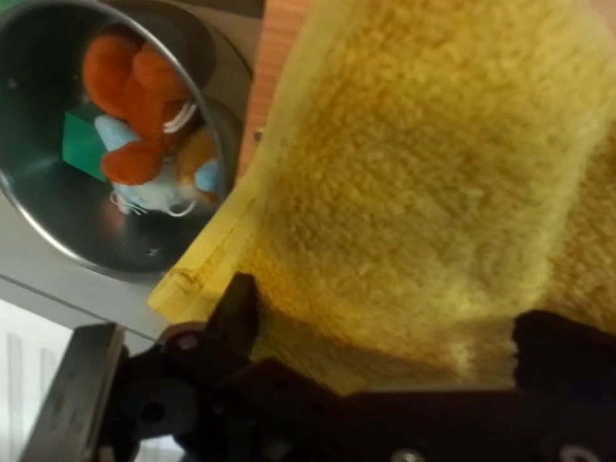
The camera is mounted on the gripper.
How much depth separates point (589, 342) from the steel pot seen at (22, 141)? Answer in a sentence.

That's about 5 inches.

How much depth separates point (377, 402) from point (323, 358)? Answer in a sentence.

That's about 2 inches.

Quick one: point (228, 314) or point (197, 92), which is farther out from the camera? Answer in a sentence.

Point (197, 92) lies farther out.

